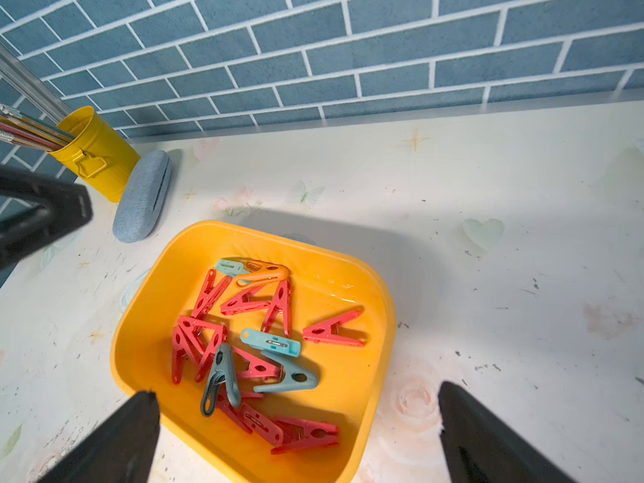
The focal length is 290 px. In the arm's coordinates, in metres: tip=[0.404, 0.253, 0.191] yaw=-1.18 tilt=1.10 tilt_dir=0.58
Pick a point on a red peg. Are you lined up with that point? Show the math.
Red peg: at (261, 370)
Going straight down, the gripper lands at: (368, 429)
Error right in the picture ~ -0.094 m
Error up in the picture ~ 0.045 m
Picture right, in the arm's axes = (cos(yaw), sin(yaw)) = (cos(-1.18), sin(-1.18)) = (0.381, -0.925)
Picture up, in the arm's axes = (-sin(yaw), cos(yaw)) = (0.925, 0.381)
Move = error right * picture right + error up * picture up = -0.094 * (0.381, -0.925) + 0.045 * (0.925, 0.381) = (0.006, 0.104) m
Target = tip + move = (0.404, 0.253) + (0.006, 0.104) = (0.410, 0.357) m
Length of the move = sqrt(0.006**2 + 0.104**2) = 0.104 m
Lined up (within 0.02 m)? 0.104 >= 0.02, so no
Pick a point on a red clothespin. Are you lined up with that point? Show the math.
Red clothespin: at (322, 332)
Going straight down, the gripper lands at: (368, 429)
Error right in the picture ~ -0.030 m
Error up in the picture ~ 0.071 m
Picture right, in the arm's axes = (cos(yaw), sin(yaw)) = (cos(-1.18), sin(-1.18)) = (0.381, -0.925)
Picture up, in the arm's axes = (-sin(yaw), cos(yaw)) = (0.925, 0.381)
Move = error right * picture right + error up * picture up = -0.030 * (0.381, -0.925) + 0.071 * (0.925, 0.381) = (0.054, 0.055) m
Target = tip + move = (0.404, 0.253) + (0.054, 0.055) = (0.458, 0.308) m
Length of the move = sqrt(0.054**2 + 0.055**2) = 0.077 m
Lined up (within 0.02 m)? 0.077 >= 0.02, so no
